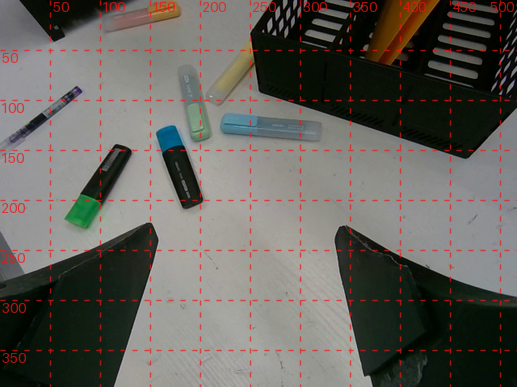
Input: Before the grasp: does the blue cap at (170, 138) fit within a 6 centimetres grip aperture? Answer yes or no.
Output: yes
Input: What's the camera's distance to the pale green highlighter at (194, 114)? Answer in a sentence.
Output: The z-distance from the camera to the pale green highlighter at (194, 114) is 37.8 centimetres.
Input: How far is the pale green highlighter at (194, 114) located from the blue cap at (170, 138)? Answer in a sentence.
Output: The vector from the pale green highlighter at (194, 114) to the blue cap at (170, 138) has a length of 4.2 centimetres.
